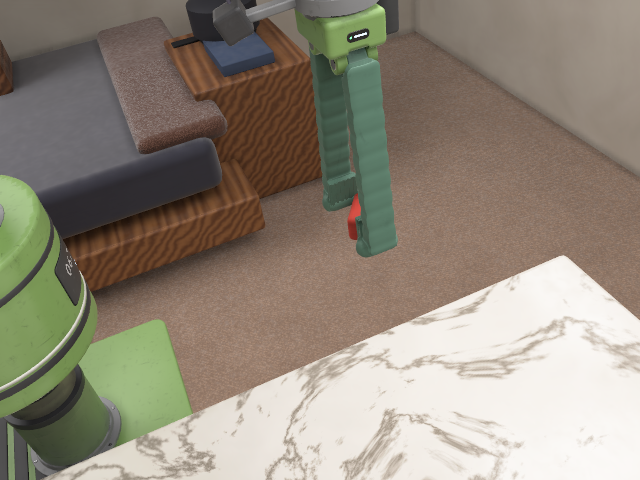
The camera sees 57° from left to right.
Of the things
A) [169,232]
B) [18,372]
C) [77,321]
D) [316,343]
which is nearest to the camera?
[18,372]

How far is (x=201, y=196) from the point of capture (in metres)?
2.342

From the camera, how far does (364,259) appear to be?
234.3 cm

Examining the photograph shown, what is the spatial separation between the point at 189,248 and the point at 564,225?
1504 mm

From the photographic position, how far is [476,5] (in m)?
3.151

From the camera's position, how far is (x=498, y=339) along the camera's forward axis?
104.7cm

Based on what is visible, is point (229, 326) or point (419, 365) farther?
point (229, 326)

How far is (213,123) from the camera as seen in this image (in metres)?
2.192

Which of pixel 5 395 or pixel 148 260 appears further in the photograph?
pixel 148 260

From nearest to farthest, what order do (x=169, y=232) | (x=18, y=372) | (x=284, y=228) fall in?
(x=18, y=372) < (x=169, y=232) < (x=284, y=228)

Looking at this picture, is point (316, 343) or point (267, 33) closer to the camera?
point (316, 343)

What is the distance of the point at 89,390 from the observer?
3.990 feet

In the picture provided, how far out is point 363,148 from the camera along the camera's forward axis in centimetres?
50.0

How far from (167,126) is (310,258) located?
2.475 feet

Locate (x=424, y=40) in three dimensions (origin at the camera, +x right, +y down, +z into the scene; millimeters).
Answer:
(666, -1272, 3734)

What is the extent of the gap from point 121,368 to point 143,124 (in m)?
1.101

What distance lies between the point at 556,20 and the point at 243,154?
1.536 meters

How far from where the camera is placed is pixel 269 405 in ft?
3.286

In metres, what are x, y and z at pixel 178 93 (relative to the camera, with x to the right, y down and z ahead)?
(-0.572, -0.592, 2.368)

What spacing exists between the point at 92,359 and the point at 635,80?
225.3 cm

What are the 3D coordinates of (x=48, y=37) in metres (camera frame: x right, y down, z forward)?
(-1.390, -1.037, 2.999)

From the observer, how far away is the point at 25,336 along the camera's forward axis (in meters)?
0.906

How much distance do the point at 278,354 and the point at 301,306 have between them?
0.743 ft
